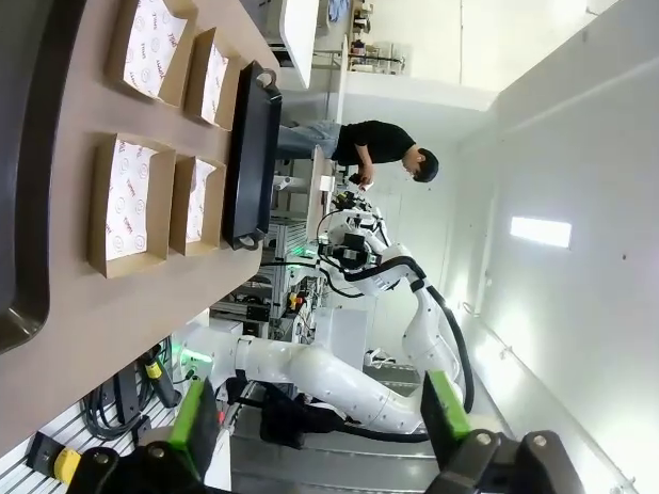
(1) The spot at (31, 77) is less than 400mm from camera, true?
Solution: Yes
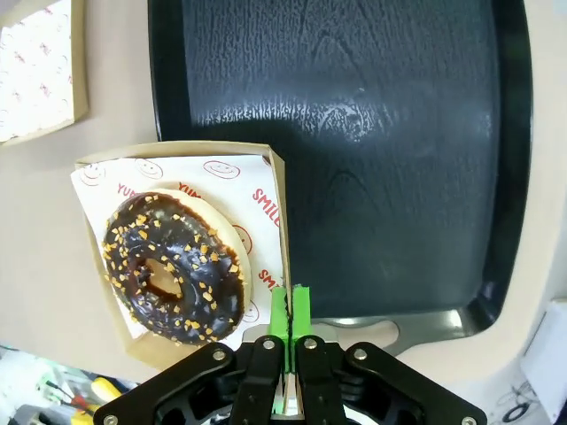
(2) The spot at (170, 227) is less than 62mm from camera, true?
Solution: No
